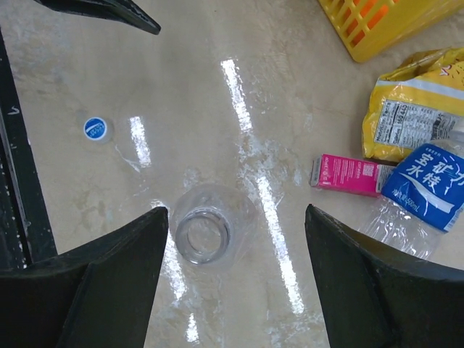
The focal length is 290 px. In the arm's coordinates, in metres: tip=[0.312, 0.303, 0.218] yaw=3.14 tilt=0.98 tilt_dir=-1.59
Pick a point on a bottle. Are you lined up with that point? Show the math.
Bottle: pixel (417, 206)
Where the gripper would land if lowered vertically: (232, 210)
Error right in the image ≈ 0.186 m
Error up in the image ≈ 0.003 m
Image right, in the arm's axes = (cos(yaw), sin(yaw)) = (cos(3.14), sin(3.14)) = (-1.000, 0.002)
Image up, in the arm's axes = (-sin(yaw), cos(yaw)) = (-0.002, -1.000)
Move = error right × image right + error up × image up = 0.186 × (-1.000, 0.002) + 0.003 × (-0.002, -1.000) = (-0.186, -0.003) m
New position = tip + move = (0.312, 0.303) + (-0.186, -0.003) = (0.126, 0.300) m
Length of the move = √((-0.186)² + (-0.003)²) = 0.186 m
Lined up (within 0.02 m)? 0.186 ≥ 0.02, so no
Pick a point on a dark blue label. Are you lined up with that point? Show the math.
Dark blue label: pixel (425, 184)
Where the gripper would land if lowered vertically: (232, 210)
Error right in the image ≈ 0.190 m
Error up in the image ≈ 0.024 m
Image right, in the arm's axes = (cos(yaw), sin(yaw)) = (cos(3.14), sin(3.14)) = (-1.000, 0.002)
Image up, in the arm's axes = (-sin(yaw), cos(yaw)) = (-0.002, -1.000)
Move = error right × image right + error up × image up = 0.190 × (-1.000, 0.002) + 0.024 × (-0.002, -1.000) = (-0.190, -0.024) m
New position = tip + move = (0.312, 0.303) + (-0.190, -0.024) = (0.122, 0.279) m
Length of the move = √((-0.190)² + (-0.024)²) = 0.192 m
Lined up (within 0.02 m)? 0.192 ≥ 0.02, so no
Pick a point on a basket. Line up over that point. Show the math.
Basket: pixel (367, 25)
Where the gripper would land if lowered vertically: (232, 210)
Error right in the image ≈ 0.141 m
Error up in the image ≈ 0.191 m
Image right, in the arm's axes = (cos(yaw), sin(yaw)) = (cos(3.14), sin(3.14)) = (-1.000, 0.002)
Image up, in the arm's axes = (-sin(yaw), cos(yaw)) = (-0.002, -1.000)
Move = error right × image right + error up × image up = 0.141 × (-1.000, 0.002) + 0.191 × (-0.002, -1.000) = (-0.141, -0.191) m
New position = tip + move = (0.312, 0.303) + (-0.141, -0.191) = (0.171, 0.112) m
Length of the move = √((-0.141)² + (-0.191)²) = 0.237 m
Already lined up (within 0.02 m)? 0.237 ≥ 0.02, so no
